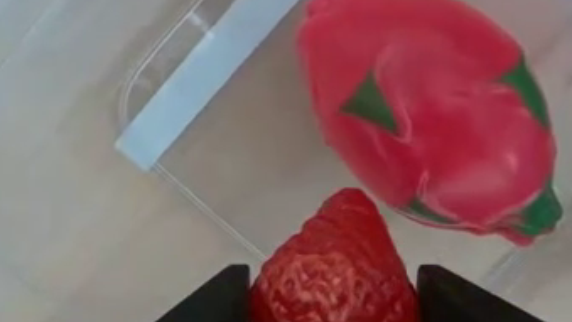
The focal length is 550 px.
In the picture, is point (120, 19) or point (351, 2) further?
point (120, 19)

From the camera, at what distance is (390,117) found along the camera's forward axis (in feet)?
0.35

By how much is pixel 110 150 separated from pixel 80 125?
0.41 inches

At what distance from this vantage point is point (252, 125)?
0.511 feet

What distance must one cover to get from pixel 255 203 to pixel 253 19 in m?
0.05

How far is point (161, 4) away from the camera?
5.68 inches

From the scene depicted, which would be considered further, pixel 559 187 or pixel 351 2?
pixel 559 187

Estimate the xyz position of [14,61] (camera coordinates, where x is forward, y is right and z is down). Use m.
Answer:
(0.145, -0.071, -0.026)

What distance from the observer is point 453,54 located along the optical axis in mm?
107

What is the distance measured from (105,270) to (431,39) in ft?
0.38

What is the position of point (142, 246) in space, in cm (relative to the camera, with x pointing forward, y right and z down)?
(16.4, -4.3, 2.6)

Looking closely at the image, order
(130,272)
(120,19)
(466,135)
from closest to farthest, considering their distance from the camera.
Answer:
1. (466,135)
2. (120,19)
3. (130,272)

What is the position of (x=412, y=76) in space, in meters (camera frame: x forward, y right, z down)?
(0.107, 0.024, -0.016)

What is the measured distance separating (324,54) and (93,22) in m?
0.07

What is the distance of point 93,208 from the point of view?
159 millimetres

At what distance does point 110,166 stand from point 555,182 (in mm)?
135

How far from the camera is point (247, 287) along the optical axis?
9.5 centimetres

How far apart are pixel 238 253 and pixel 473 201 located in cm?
8.0

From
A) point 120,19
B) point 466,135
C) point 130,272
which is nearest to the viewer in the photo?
point 466,135

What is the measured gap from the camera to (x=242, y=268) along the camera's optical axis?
103mm

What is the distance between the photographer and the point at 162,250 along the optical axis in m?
0.17

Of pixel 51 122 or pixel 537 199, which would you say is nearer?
pixel 537 199

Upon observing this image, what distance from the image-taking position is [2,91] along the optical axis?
14.7 centimetres
